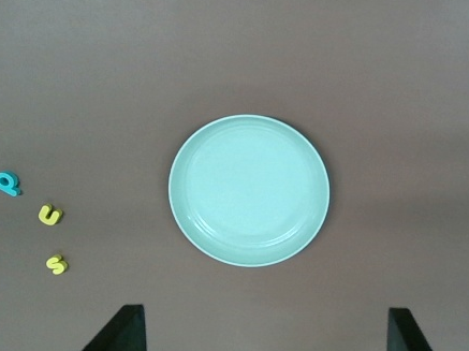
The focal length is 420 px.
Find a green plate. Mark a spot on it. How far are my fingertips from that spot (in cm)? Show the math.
Where the fingertips would meet: at (270, 317), depth ≈ 16.4 cm
Green plate: at (250, 189), depth ≈ 53.2 cm
Ahead = object depth - fingertip depth = 53.2 - 16.4 = 36.8 cm
Right of the fingertips ≈ -4.9 cm
Down from the fingertips ≈ -3.0 cm
Distance = √(ahead² + right² + down²) = √(36.8² + (-4.9)² + (-3.0)²) = 37.2 cm
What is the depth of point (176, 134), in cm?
51.7
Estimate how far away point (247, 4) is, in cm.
47.7
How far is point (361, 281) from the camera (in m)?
0.571
